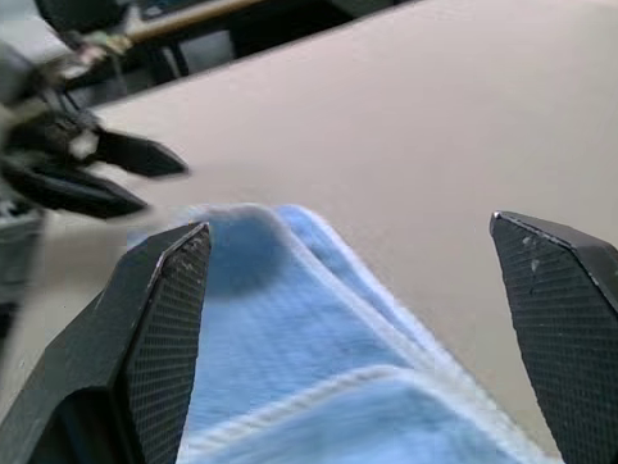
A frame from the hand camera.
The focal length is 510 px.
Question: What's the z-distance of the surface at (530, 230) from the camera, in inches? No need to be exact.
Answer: It's 4 in away.

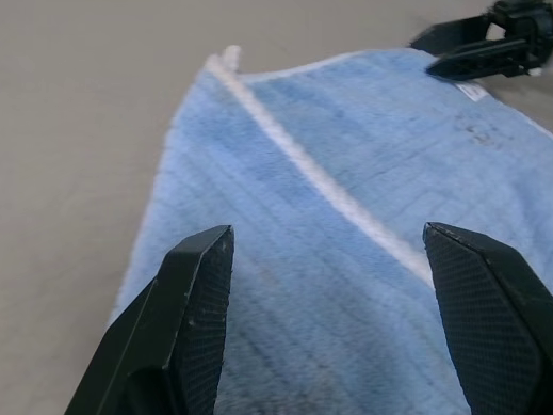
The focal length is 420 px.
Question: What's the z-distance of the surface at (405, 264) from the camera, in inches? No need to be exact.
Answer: It's 7 in away.

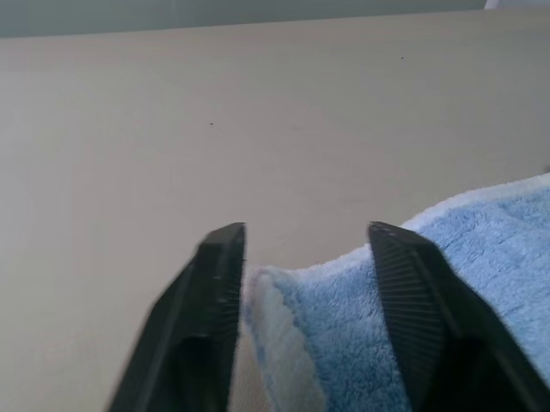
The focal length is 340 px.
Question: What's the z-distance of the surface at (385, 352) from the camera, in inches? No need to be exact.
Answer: It's 4 in away.

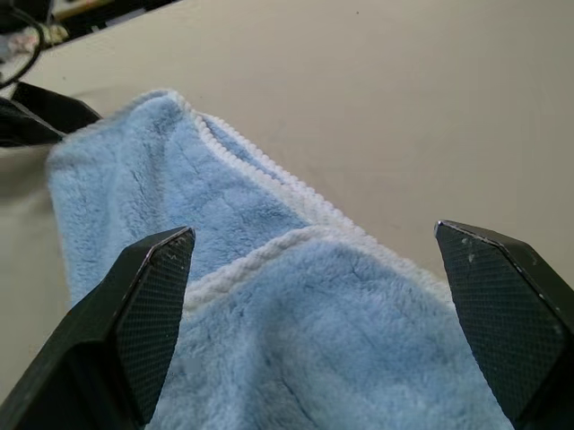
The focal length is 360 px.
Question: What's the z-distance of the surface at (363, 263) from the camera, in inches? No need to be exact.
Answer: It's 5 in away.

